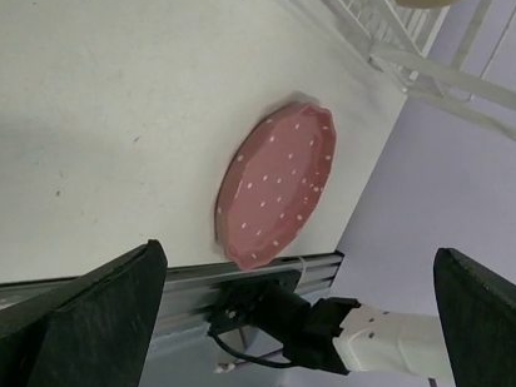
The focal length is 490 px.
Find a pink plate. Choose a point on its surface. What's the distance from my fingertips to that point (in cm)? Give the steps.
Where the fingertips would meet: pixel (298, 254), depth ≈ 14.9 cm
Pink plate: pixel (276, 187), depth ≈ 54.2 cm
Ahead = object depth − fingertip depth = 54.2 − 14.9 = 39.3 cm
Right of the fingertips ≈ -4.0 cm
Down from the fingertips ≈ -2.7 cm
Straight-line distance = √(ahead² + right² + down²) = √(39.3² + (-4.0)² + (-2.7)²) = 39.6 cm
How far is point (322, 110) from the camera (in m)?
0.53
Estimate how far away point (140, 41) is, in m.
0.31
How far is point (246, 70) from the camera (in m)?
0.42
